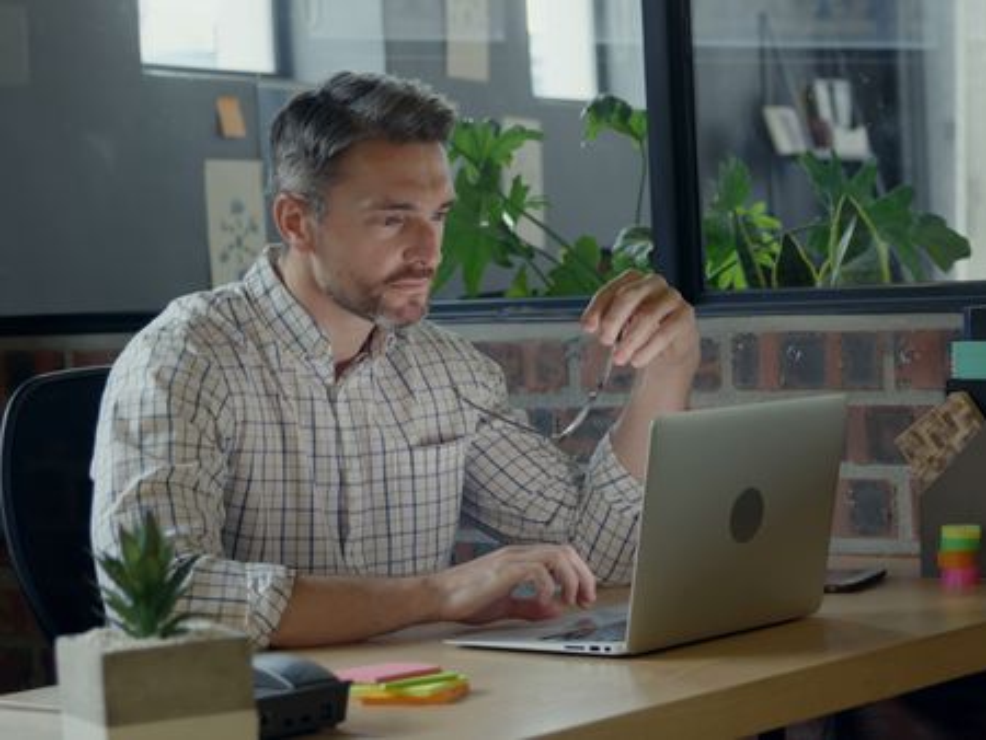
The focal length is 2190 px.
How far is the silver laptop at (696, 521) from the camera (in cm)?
205.3
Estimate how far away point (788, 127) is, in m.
4.047
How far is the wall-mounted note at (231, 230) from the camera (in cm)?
344.7
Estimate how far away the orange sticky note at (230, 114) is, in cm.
346.1
